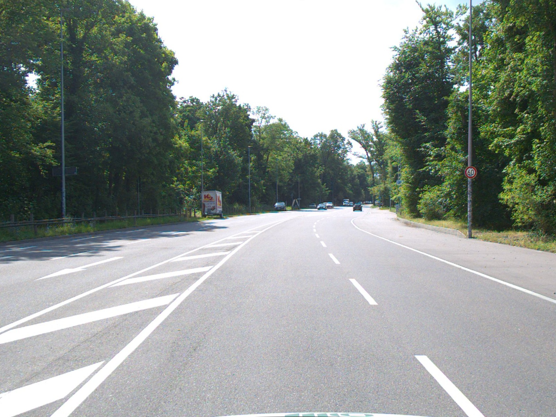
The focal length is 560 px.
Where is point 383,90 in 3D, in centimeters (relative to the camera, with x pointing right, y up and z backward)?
(1010, 1072, -5313)

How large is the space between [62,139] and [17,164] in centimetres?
288

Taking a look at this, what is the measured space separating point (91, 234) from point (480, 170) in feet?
72.2

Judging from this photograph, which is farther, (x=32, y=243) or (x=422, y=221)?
(x=422, y=221)

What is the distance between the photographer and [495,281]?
1130cm

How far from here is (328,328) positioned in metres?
7.04

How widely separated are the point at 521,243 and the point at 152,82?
29.5 metres

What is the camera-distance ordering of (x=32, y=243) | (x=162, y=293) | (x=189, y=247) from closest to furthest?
(x=162, y=293)
(x=189, y=247)
(x=32, y=243)

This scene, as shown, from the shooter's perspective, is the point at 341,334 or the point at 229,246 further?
the point at 229,246

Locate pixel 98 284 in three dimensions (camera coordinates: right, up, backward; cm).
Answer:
(-333, -135, -1059)

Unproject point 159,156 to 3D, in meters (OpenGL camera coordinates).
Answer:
(-8.96, 3.71, -42.80)

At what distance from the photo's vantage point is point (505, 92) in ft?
84.4

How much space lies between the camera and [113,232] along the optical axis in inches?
1149

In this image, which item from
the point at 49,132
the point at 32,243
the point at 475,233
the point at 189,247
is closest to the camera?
the point at 189,247

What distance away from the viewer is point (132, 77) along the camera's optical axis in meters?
39.2

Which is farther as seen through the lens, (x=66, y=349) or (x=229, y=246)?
(x=229, y=246)

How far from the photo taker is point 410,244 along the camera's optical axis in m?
21.9

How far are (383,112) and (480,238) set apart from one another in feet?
89.4

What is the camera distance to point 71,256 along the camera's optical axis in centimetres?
1632

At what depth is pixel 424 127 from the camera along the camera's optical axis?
50.3m

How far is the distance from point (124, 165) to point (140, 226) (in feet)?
31.9

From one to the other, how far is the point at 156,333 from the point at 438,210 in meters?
38.4

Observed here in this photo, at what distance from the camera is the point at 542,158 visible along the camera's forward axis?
2254cm
